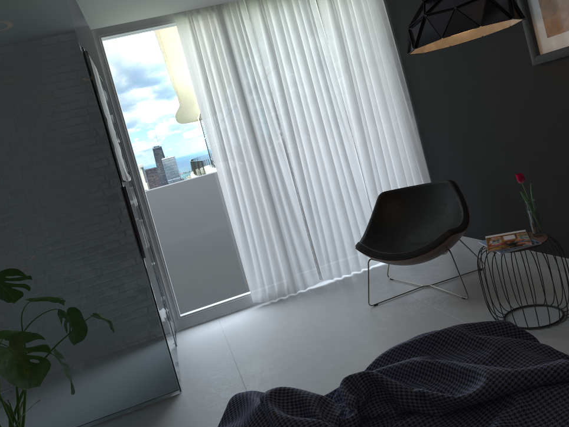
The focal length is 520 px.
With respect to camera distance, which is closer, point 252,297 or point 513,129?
point 513,129

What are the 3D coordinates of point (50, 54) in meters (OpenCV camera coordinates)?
(-1.32, -0.90, 2.88)

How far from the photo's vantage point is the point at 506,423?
1.18 m

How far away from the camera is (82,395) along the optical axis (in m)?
3.08

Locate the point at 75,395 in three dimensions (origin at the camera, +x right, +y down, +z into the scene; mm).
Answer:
(-1189, 1031, 3069)

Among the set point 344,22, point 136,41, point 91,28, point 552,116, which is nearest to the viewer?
point 552,116

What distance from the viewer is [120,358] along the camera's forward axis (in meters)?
3.11

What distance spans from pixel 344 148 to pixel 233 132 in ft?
3.18

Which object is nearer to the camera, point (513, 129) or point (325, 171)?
point (513, 129)

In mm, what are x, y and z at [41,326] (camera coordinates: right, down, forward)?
(-1364, 630, 2996)

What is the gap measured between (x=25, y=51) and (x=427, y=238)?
114 inches

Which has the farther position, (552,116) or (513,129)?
(513,129)

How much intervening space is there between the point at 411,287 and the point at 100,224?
7.30 ft

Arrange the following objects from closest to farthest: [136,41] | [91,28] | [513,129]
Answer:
[513,129], [91,28], [136,41]

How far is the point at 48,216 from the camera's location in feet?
9.70

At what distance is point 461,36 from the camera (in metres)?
2.94

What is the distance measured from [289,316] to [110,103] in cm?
216

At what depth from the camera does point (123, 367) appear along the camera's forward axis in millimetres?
3119

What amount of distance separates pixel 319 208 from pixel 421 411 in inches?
128

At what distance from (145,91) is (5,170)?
159 centimetres

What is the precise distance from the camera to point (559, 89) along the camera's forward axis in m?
2.95

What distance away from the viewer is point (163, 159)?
14.1 feet

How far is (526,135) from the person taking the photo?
3335 millimetres
